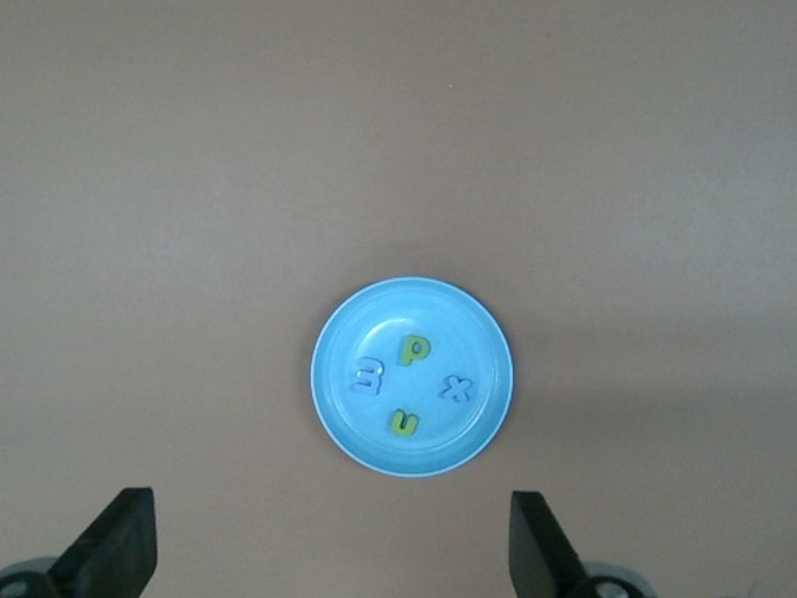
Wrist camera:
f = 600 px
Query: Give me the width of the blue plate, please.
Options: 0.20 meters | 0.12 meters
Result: 0.20 meters
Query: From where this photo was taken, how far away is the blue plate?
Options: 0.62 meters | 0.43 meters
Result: 0.62 meters
